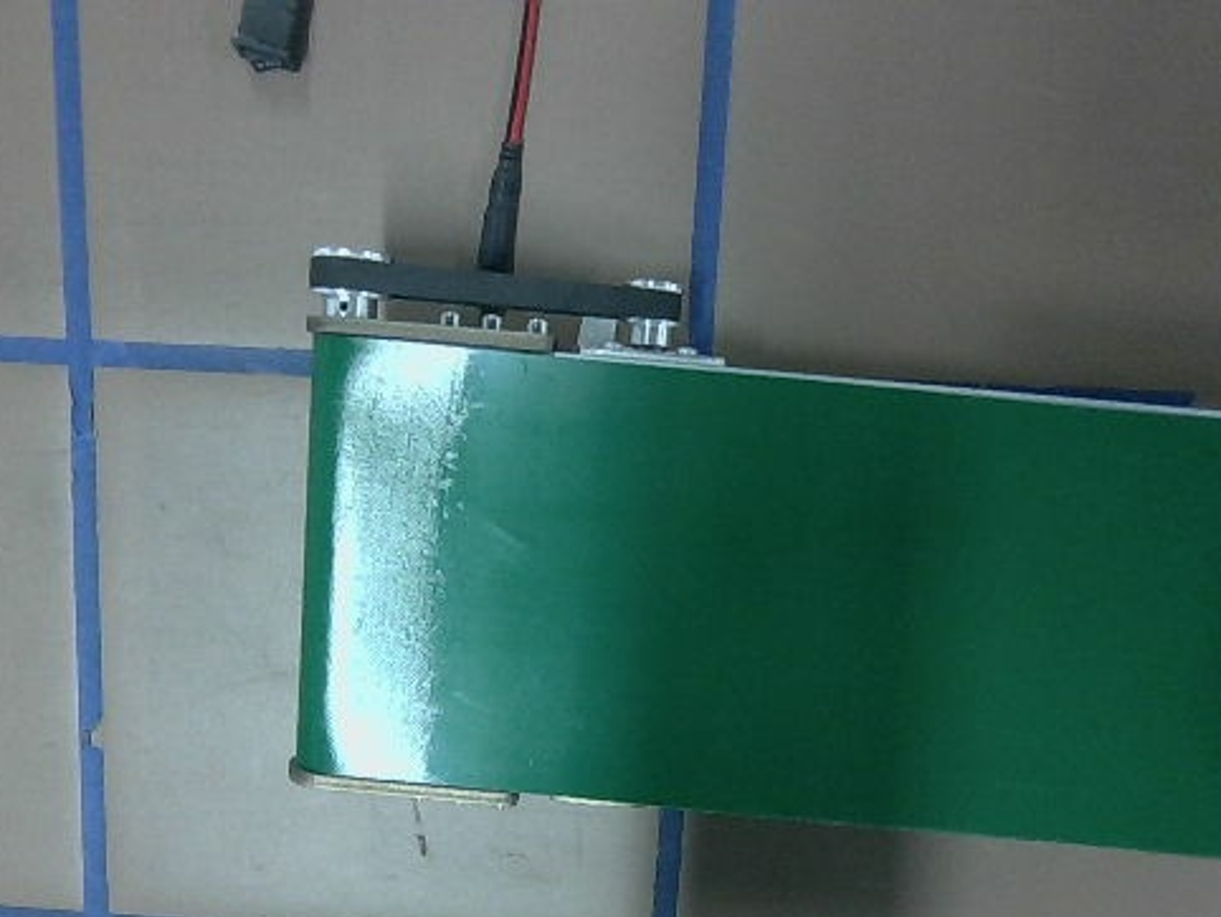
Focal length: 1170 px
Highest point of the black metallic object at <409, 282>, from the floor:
2.7 inches.
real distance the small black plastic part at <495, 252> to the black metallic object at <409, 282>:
2.5 inches.
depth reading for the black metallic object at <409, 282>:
15.1 inches.
